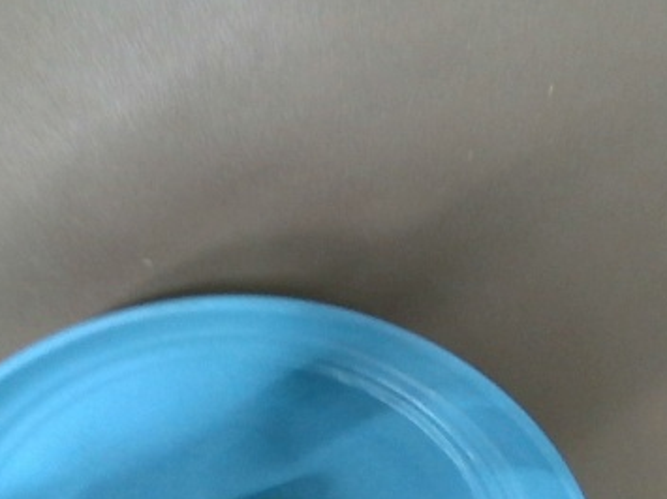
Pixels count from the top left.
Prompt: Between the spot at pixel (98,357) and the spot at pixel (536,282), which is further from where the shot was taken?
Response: That's the spot at pixel (536,282).

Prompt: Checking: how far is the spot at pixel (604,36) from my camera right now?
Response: Roughly 19.7 centimetres from the viewpoint.

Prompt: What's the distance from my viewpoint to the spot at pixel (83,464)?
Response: About 18.1 centimetres from the camera.

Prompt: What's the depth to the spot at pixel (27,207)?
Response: Around 17.7 centimetres.

